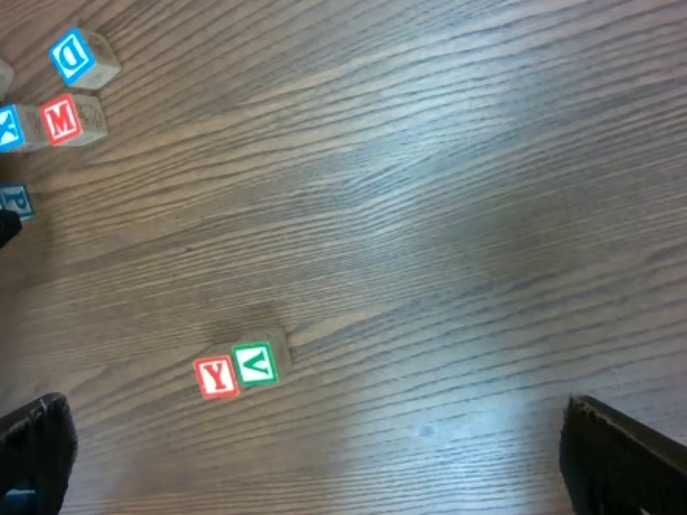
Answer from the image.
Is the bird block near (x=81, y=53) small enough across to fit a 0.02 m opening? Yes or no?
no
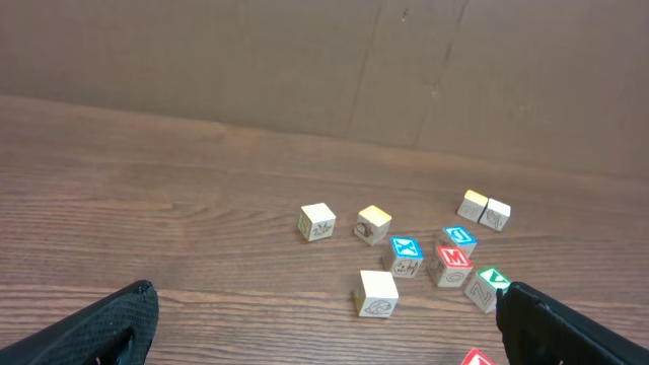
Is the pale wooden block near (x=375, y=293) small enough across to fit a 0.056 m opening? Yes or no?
yes
